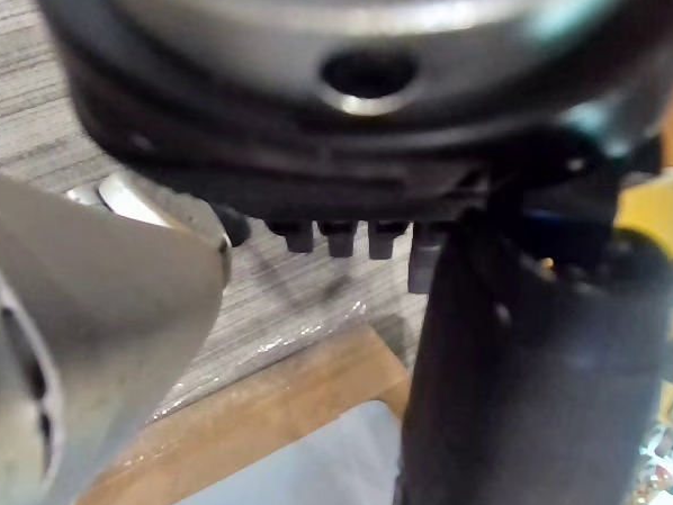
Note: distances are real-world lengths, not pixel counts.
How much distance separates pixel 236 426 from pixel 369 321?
295mm

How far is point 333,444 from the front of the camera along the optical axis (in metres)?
0.43

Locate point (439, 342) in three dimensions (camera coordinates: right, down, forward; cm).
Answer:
(1.7, 1.5, 5.4)

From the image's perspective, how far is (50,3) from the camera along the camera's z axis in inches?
1.76

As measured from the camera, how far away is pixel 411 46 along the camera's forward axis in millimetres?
42

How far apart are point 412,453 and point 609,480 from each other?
3.3 cm

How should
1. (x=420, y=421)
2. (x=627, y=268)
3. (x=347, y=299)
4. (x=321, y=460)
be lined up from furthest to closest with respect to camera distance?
(x=347, y=299) → (x=321, y=460) → (x=420, y=421) → (x=627, y=268)

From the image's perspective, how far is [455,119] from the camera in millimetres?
45

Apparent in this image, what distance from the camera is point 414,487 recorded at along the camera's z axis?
0.206 feet

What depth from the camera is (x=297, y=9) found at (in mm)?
41

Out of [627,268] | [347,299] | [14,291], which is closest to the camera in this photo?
[627,268]

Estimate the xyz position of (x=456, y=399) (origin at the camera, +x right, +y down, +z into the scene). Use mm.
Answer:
(19, 24, 51)

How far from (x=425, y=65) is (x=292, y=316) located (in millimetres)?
691

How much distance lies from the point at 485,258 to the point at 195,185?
5.2 centimetres

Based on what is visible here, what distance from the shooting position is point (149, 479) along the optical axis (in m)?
0.48

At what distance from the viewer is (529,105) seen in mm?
43

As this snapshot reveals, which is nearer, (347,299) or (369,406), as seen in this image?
(369,406)

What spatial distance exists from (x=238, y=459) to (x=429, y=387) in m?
0.51

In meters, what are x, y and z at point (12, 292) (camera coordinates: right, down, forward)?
(-0.084, 0.011, 0.091)

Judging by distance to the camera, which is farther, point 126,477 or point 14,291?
point 126,477

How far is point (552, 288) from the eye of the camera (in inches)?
1.59

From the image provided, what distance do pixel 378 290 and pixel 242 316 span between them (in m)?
0.30

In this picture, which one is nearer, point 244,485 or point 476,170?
point 476,170
